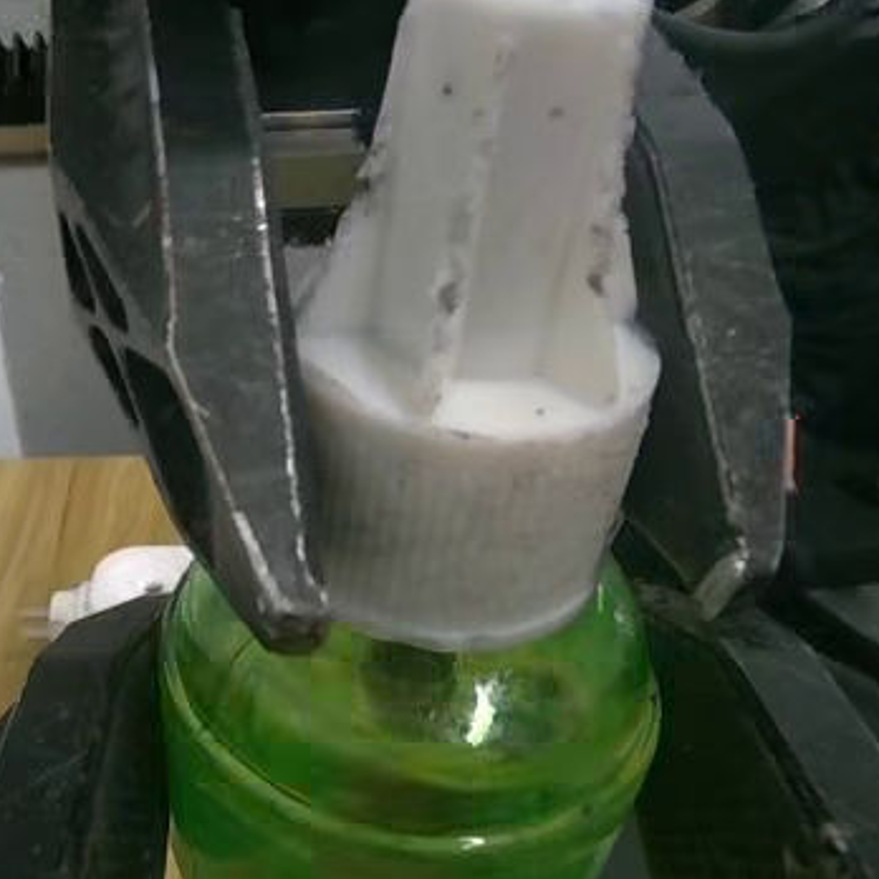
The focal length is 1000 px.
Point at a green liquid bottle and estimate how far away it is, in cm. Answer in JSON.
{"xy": [397, 817], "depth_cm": 6.6}
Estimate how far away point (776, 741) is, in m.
0.065
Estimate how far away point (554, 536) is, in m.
0.061
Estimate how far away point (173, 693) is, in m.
0.075
